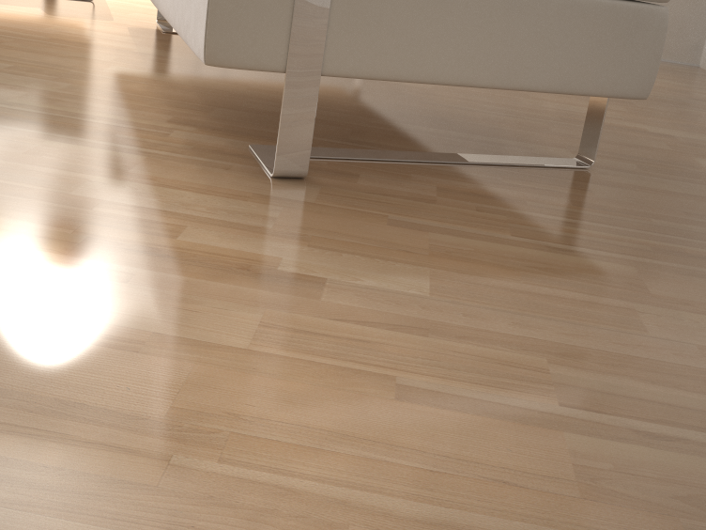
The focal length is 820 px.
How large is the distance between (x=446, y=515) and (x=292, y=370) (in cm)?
23

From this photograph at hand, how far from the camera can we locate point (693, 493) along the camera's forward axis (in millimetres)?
760

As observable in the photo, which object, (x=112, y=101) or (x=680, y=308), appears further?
(x=112, y=101)

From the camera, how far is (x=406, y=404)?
2.69ft

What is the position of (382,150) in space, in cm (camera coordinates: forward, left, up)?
(166, -6, 23)

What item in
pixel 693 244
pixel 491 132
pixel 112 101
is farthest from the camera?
pixel 491 132

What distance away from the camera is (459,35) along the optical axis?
4.61 ft

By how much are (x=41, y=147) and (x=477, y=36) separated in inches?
30.8

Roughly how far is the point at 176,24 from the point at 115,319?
0.83 meters

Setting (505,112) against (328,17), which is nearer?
(328,17)

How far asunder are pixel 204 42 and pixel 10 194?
0.37 m

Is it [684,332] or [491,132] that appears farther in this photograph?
[491,132]

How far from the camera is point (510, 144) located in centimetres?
190

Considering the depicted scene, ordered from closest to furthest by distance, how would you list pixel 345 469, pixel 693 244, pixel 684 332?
pixel 345 469, pixel 684 332, pixel 693 244

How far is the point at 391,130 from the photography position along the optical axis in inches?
73.5

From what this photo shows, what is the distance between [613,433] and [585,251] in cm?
51

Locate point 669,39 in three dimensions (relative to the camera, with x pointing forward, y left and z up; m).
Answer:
(4.06, -1.61, 1.13)

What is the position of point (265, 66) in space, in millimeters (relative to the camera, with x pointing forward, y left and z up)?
(1313, 144, 323)

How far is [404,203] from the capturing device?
1.39 m

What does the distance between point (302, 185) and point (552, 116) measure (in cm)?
114

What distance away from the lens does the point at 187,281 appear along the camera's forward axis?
1.00 meters

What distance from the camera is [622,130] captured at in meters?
2.25

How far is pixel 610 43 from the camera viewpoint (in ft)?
4.97
